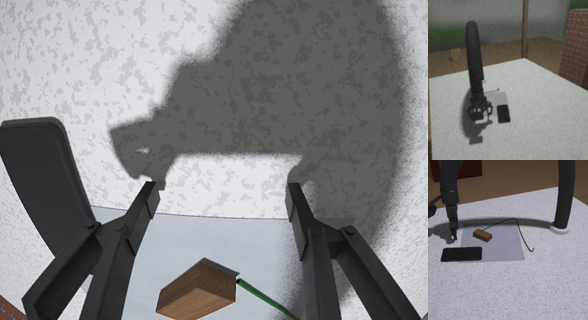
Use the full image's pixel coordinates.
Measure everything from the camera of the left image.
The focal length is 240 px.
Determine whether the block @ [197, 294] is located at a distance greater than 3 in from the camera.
yes
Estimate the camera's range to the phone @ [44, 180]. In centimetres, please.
13.3 cm
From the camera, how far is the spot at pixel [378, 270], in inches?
2.5 in
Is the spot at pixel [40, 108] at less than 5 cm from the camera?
no
